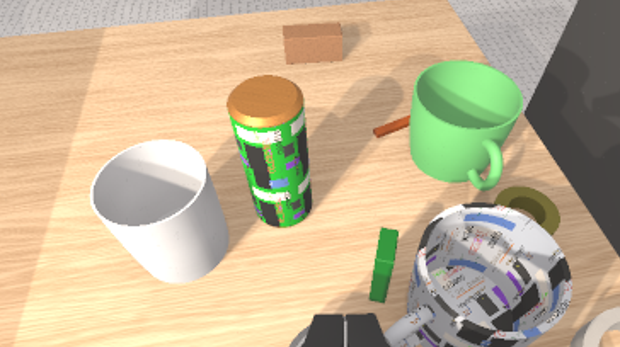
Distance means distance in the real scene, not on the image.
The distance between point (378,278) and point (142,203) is 20.7 centimetres.
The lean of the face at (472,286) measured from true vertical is 90°.
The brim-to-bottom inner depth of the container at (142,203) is 8.4 centimetres.
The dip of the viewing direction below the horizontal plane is 51°.
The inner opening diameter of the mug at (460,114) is 9.1 centimetres.
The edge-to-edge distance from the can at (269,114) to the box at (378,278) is 7.8 centimetres.
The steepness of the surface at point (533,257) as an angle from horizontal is 89°.
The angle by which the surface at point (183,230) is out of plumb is 0°.
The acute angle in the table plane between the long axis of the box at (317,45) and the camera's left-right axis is 4°.
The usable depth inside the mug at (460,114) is 7.7 centimetres.
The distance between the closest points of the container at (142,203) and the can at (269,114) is 2.6 centimetres.
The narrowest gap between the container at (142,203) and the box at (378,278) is 12.6 centimetres.
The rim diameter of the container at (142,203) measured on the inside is 7.6 centimetres.
